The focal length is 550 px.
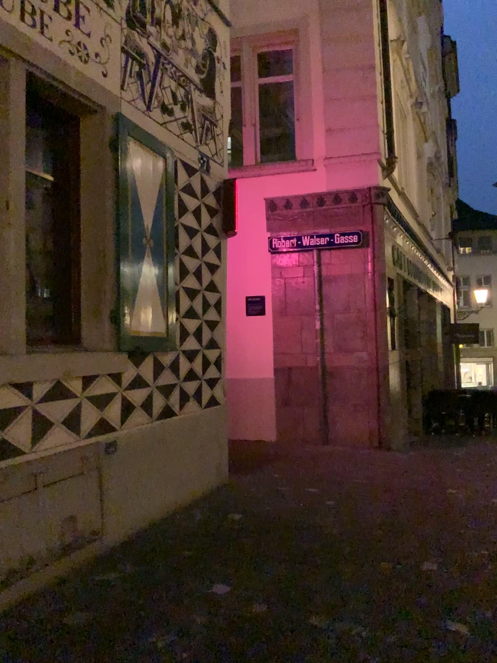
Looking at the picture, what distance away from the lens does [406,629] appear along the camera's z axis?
2535 millimetres

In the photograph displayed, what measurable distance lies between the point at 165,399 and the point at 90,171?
5.78 feet

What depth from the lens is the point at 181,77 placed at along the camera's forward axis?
462cm

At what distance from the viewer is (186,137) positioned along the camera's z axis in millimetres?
4629

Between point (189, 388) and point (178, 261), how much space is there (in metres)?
1.07

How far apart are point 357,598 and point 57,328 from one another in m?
2.54

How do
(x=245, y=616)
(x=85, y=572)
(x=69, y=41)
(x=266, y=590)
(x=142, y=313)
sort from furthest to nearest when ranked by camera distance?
(x=142, y=313), (x=69, y=41), (x=85, y=572), (x=266, y=590), (x=245, y=616)

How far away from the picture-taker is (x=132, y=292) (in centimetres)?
383

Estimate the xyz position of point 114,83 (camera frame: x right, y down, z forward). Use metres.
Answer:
(-0.90, -1.63, 3.71)

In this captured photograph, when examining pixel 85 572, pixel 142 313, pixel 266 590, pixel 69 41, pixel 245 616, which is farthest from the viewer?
pixel 142 313

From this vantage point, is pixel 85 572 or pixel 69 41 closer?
pixel 85 572

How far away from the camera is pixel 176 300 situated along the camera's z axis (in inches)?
172

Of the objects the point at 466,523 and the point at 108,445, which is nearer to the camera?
the point at 108,445

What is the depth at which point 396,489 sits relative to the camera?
482cm

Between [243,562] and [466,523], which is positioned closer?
[243,562]

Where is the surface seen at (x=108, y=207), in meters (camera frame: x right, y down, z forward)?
(-0.93, -0.78, 3.67)

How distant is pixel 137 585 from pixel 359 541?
57.9 inches

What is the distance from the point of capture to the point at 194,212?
4.70m

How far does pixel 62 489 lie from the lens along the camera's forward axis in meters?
3.18

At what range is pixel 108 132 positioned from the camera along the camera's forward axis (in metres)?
3.69

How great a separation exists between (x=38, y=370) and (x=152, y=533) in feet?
4.87

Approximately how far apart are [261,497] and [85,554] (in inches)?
67.8

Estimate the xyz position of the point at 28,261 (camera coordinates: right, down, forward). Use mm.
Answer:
(-1221, -350, 3061)
